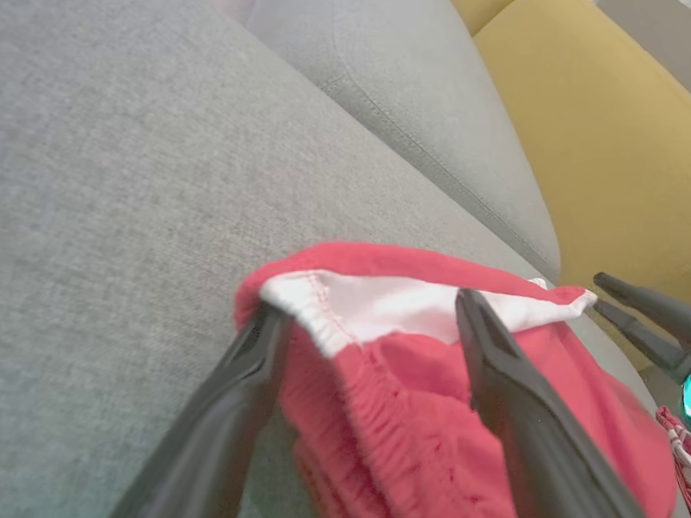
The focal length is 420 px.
Q: Determine whether pixel [531, 91] is located at a distance greater than 200 cm from the camera.
(A) No (B) Yes
A: (A)
Q: From pixel [253, 183], how far is pixel [576, 472]?
(A) 23.8 cm (B) 13.7 cm
A: (B)
Q: In three-dimensional space, how far apart are pixel [18, 220] and pixel [55, 348]?
(A) 5.9 cm (B) 3.2 cm
A: (B)
Q: Which is further into the scene, pixel [576, 472] or pixel [253, 183]?
(A) pixel [576, 472] (B) pixel [253, 183]
A: (B)
Q: I need to know which is nearer the camera, pixel [319, 209] or pixel [85, 446].
(A) pixel [85, 446] (B) pixel [319, 209]
A: (A)
